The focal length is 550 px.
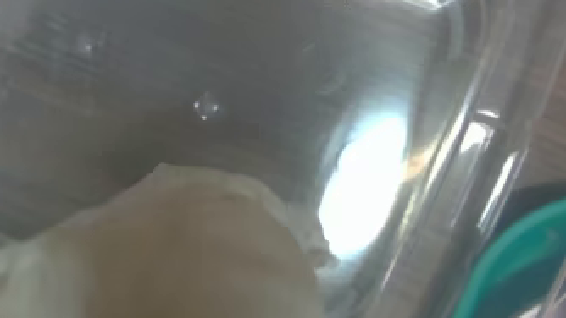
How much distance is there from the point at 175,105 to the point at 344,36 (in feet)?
0.22

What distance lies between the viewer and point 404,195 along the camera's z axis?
0.697 feet

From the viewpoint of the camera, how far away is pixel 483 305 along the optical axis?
0.21 metres

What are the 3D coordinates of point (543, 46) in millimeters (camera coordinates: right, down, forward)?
(91, -39, 214)

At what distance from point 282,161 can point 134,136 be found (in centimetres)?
5.7

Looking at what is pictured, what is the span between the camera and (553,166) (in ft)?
0.70

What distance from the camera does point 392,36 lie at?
0.687 ft

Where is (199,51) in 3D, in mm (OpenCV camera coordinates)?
(-32, -40, 208)

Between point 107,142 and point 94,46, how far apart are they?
0.121ft

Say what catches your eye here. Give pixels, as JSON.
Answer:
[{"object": "crumpled white napkin", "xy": [156, 300]}]

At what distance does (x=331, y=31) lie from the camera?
0.21 m

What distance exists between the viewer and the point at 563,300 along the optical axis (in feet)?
0.64

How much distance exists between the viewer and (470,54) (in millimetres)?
211

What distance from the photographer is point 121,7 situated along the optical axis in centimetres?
20.6

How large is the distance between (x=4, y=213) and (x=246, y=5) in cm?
12.5
